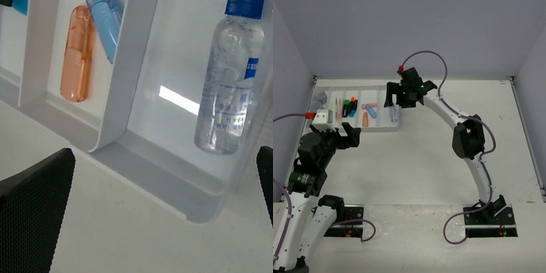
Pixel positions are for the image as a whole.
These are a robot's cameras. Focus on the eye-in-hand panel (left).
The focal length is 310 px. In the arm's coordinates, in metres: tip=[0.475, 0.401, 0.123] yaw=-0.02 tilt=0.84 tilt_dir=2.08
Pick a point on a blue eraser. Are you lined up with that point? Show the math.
Blue eraser: at (101, 9)
Going straight down, the gripper lands at: (219, 118)
Error right in the picture ≈ -0.099 m
Error up in the picture ≈ 0.077 m
Picture right, in the arm's axes = (cos(yaw), sin(yaw)) = (cos(-0.02), sin(-0.02)) = (1.000, -0.020)
Picture up, in the arm's axes = (-sin(yaw), cos(yaw)) = (0.020, 1.000)
Move = error right * picture right + error up * picture up = -0.099 * (1.000, -0.020) + 0.077 * (0.020, 1.000) = (-0.097, 0.079) m
Target = tip + move = (0.475, 0.401) + (-0.097, 0.079) = (0.378, 0.480) m
Distance to move = sqrt((-0.097)^2 + 0.079^2) = 0.125 m
Lined up (within 0.02 m)? 0.125 >= 0.02, so no
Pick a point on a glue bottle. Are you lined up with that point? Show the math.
Glue bottle: at (230, 100)
Going straight down, the gripper lands at: (219, 118)
Error right in the picture ≈ 0.009 m
Error up in the picture ≈ 0.014 m
Picture right, in the arm's axes = (cos(yaw), sin(yaw)) = (cos(-0.02), sin(-0.02)) = (1.000, -0.020)
Picture up, in the arm's axes = (-sin(yaw), cos(yaw)) = (0.020, 1.000)
Move = error right * picture right + error up * picture up = 0.009 * (1.000, -0.020) + 0.014 * (0.020, 1.000) = (0.009, 0.014) m
Target = tip + move = (0.475, 0.401) + (0.009, 0.014) = (0.484, 0.415) m
Distance to move = sqrt(0.009^2 + 0.014^2) = 0.017 m
Lined up (within 0.02 m)? 0.017 < 0.02, so yes
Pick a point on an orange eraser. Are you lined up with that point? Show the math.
Orange eraser: at (78, 52)
Going straight down, the gripper lands at: (219, 118)
Error right in the picture ≈ -0.134 m
Error up in the picture ≈ 0.043 m
Picture right, in the arm's axes = (cos(yaw), sin(yaw)) = (cos(-0.02), sin(-0.02)) = (1.000, -0.020)
Picture up, in the arm's axes = (-sin(yaw), cos(yaw)) = (0.020, 1.000)
Move = error right * picture right + error up * picture up = -0.134 * (1.000, -0.020) + 0.043 * (0.020, 1.000) = (-0.133, 0.046) m
Target = tip + move = (0.475, 0.401) + (-0.133, 0.046) = (0.342, 0.447) m
Distance to move = sqrt((-0.133)^2 + 0.046^2) = 0.141 m
Lined up (within 0.02 m)? 0.141 >= 0.02, so no
